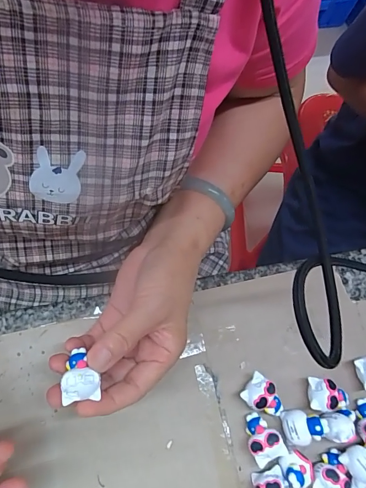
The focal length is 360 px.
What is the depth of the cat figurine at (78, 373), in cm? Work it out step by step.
Opposite edges: (80, 347), (80, 401)
Real span: about 3.6 cm
Span in pixels = 401 - 347 = 54 px
Depth = focal length * real span / span in pixels = 360 * 3.6 / 54 = 24.0 cm
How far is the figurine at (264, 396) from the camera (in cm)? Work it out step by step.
Opposite edges: (245, 384), (283, 409)
Real span: about 3.6 cm
Span in pixels = sqrt((283 - 245)^2 + (409 - 384)^2) = 45 px
Depth = focal length * real span / span in pixels = 360 * 3.6 / 45 = 28.8 cm
